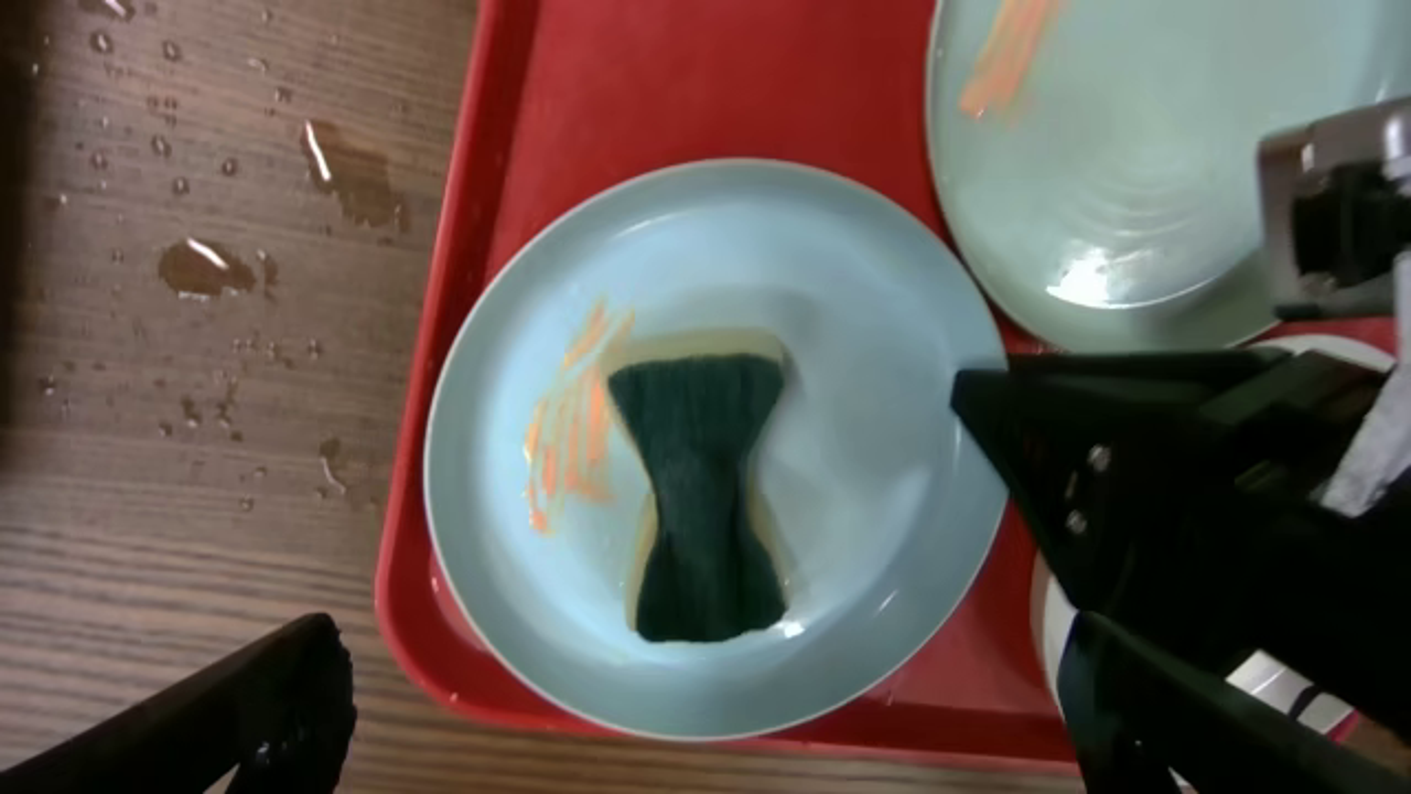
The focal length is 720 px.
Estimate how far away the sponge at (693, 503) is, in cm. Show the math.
Actual size ≈ 9.2 cm
Edge pixels: (693, 336), (693, 640)
Size in pixels = 640 - 336 = 304 px
Depth = focal length × actual size / size in pixels = 720 × 9.2 / 304 = 21.8 cm
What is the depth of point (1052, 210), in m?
0.241
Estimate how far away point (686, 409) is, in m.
0.201
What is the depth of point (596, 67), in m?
0.205
